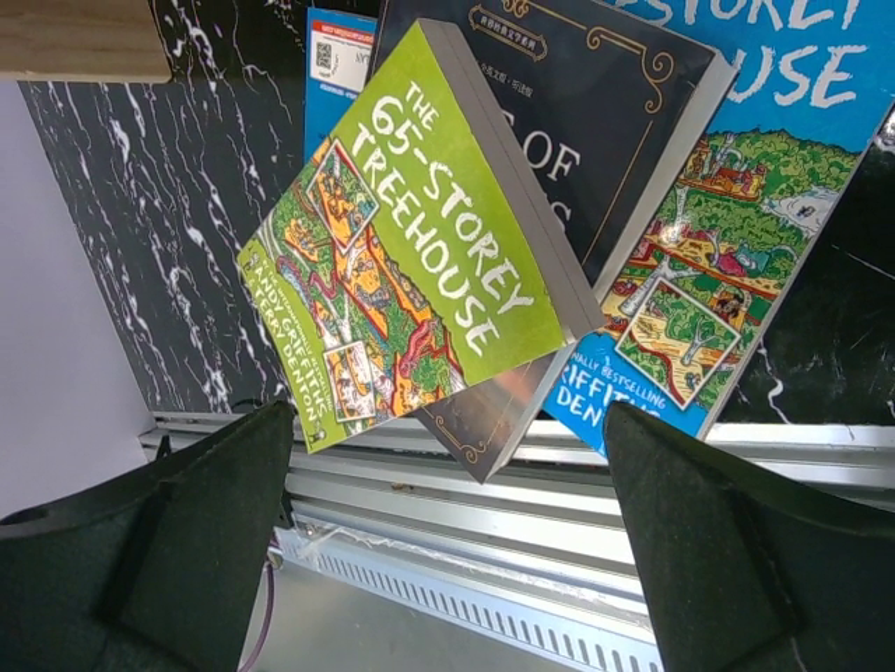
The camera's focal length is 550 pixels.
### In the photo, does the lime book located at x=421, y=268 lie right or left of the blue book located at x=727, y=280?
left

### Relative to the gripper, is the dark book located at x=602, y=126 positioned on the left or the right in this image?
right

### Which direction on screen, down or up, brings the dark book located at x=602, y=126 to the lime book located at x=421, y=268?
down

